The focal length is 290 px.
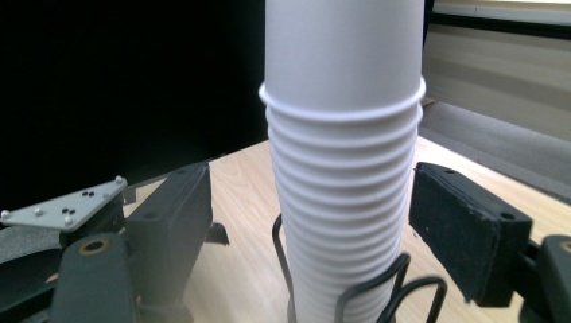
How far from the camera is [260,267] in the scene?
14.25 inches

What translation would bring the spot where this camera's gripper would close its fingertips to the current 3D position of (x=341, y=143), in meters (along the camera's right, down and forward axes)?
(0.017, -0.015, 0.024)

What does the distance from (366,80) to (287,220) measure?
0.108m

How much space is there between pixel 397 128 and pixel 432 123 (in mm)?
1894

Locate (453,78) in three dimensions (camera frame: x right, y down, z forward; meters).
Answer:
(0.841, -0.412, 1.455)

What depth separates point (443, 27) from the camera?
142.6 centimetres

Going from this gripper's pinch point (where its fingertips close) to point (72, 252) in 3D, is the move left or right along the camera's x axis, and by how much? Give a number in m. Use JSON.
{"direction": "left", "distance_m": 0.053}

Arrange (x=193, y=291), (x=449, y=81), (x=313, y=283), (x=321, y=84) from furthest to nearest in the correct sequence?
(x=449, y=81) → (x=193, y=291) → (x=313, y=283) → (x=321, y=84)

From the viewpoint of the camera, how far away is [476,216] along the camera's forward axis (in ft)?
0.242

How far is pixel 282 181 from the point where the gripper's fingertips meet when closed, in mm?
62

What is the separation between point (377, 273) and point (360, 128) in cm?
11.8

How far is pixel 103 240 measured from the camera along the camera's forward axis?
64 mm

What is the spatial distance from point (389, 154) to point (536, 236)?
35.7cm

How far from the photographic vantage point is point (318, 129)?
0.446 feet

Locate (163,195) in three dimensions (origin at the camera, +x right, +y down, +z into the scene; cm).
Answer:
(-3.3, 0.9, 7.9)

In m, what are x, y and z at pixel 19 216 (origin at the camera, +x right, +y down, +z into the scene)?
(-0.218, 0.045, 0.238)

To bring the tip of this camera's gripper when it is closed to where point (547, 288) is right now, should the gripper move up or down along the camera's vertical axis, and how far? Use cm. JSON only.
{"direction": "down", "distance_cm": 2.0}

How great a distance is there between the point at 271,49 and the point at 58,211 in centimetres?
22.9

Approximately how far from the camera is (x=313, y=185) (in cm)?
15.6

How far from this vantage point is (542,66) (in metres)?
1.168

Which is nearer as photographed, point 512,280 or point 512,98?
point 512,280

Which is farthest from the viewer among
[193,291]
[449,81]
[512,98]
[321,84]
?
[449,81]

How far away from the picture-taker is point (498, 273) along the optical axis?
0.072 m

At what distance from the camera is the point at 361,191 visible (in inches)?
6.01

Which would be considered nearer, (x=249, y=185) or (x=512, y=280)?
(x=512, y=280)

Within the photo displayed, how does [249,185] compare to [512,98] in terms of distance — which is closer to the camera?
[249,185]

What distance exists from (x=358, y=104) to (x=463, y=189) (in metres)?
0.058
